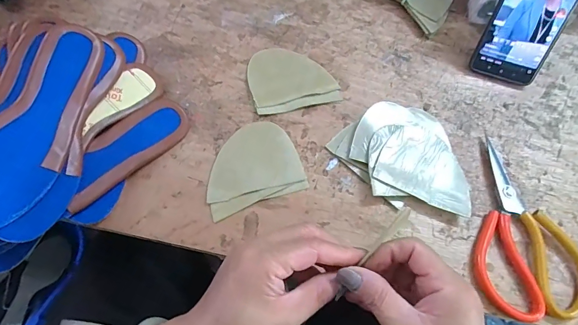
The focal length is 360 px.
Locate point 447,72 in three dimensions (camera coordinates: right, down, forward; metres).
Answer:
(0.203, -0.115, 0.461)

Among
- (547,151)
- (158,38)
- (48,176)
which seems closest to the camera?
(48,176)

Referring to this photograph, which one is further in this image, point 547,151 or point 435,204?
point 547,151

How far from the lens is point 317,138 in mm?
411

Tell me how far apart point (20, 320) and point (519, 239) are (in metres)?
0.982

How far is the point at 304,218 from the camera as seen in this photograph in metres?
0.370

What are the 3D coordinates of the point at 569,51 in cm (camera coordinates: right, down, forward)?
(37.8, -15.0, 48.4)

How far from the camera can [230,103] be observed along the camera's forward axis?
1.403 ft

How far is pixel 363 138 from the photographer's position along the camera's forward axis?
0.397m

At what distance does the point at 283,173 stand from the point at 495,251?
0.753 feet

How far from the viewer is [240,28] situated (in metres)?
0.479

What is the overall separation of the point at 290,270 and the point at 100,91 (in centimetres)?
27.7

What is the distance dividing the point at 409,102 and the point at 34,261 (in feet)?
2.804

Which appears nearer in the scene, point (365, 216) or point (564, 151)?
point (365, 216)

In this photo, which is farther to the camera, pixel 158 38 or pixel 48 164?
pixel 158 38

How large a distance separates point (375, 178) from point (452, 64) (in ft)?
0.699

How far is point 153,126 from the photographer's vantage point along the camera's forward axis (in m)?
0.389

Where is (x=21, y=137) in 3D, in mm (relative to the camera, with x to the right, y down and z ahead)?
(-232, -22, 311)

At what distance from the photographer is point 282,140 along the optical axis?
398mm

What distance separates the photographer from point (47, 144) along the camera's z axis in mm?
322

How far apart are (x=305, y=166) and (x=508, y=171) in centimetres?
22.8

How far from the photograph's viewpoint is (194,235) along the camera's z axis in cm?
35.8

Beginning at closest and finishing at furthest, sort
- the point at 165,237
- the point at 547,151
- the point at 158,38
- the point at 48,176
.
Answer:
the point at 48,176 → the point at 165,237 → the point at 547,151 → the point at 158,38
